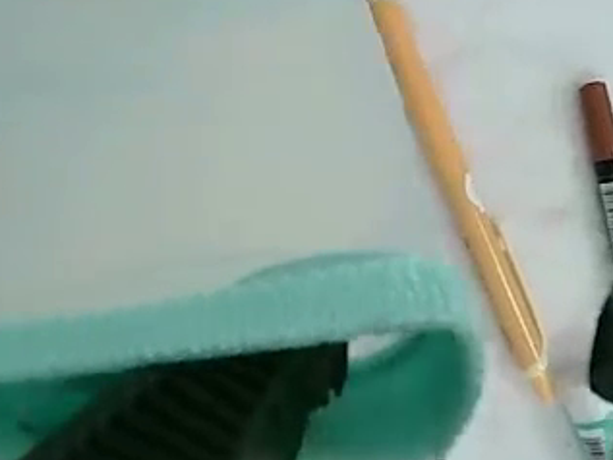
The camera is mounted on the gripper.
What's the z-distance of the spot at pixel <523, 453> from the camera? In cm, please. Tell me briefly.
I'd estimate 29.1 cm.
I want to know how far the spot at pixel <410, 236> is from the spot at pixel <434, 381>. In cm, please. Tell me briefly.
roughly 16.1 cm
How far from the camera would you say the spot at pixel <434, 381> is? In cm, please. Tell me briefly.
I'd say 11.9 cm.
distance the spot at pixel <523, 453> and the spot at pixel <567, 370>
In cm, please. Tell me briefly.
Around 3.1 cm, point to point.
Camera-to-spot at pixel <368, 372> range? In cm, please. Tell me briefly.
Depth: 12.3 cm.
